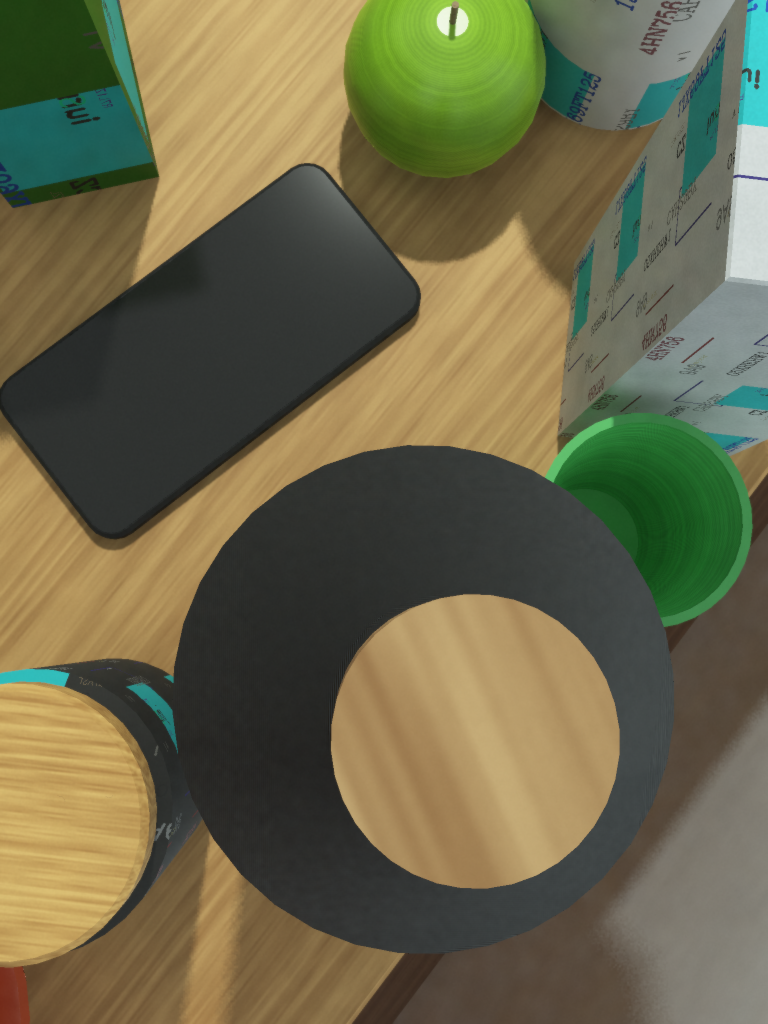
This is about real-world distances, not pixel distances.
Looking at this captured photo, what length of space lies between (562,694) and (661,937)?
751mm

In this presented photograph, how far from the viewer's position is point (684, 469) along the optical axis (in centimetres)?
36.5

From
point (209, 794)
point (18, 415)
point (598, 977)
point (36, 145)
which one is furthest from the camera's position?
point (598, 977)

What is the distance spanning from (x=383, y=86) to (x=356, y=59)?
1.7 centimetres

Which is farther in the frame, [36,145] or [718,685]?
[718,685]

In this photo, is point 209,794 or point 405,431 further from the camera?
point 405,431

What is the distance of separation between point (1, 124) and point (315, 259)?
123 millimetres

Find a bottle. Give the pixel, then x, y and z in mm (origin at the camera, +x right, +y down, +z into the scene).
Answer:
(427, 703), at (5, 20, 113)

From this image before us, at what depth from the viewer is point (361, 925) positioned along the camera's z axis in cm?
17.6

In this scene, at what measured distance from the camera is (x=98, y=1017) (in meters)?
0.405

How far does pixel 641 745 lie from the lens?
0.564ft

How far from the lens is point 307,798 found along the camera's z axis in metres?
0.149

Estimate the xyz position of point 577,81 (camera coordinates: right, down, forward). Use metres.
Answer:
(0.073, -0.162, 0.413)

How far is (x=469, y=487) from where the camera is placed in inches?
7.00

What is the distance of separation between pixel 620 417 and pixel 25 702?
0.637 ft

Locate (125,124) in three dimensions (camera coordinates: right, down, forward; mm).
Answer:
(-92, -139, 391)

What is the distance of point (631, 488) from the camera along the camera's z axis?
0.409m

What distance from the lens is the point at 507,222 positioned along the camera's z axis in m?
0.442
